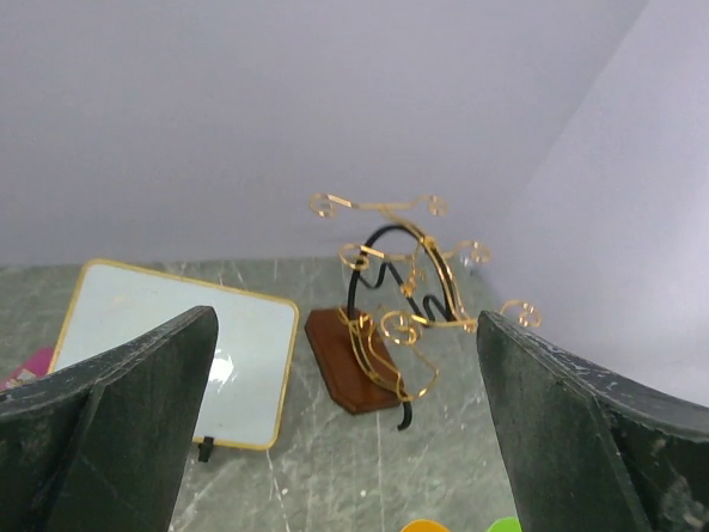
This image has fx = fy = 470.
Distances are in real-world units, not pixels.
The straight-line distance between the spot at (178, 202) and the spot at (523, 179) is 73.4 cm.
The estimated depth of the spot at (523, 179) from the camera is 105.4 cm.
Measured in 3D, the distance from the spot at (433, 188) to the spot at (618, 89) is 38.0 cm.
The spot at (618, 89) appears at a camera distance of 85.1 cm.
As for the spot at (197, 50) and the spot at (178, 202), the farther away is the spot at (178, 202).
